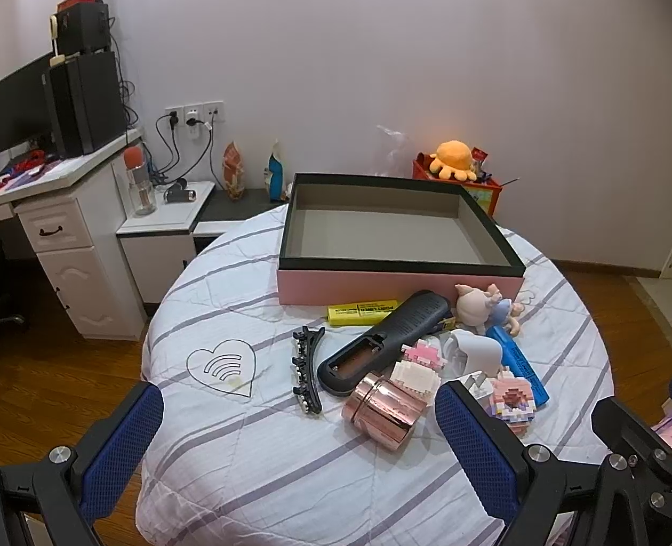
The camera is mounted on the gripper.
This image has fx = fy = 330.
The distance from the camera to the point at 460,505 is 7.4 inches.
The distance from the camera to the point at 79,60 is 25.6 inches.
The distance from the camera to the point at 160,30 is 34.6 inches.
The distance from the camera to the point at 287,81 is 43.0 inches.
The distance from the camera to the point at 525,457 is 2.6 inches.
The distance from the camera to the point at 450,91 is 44.9 inches.
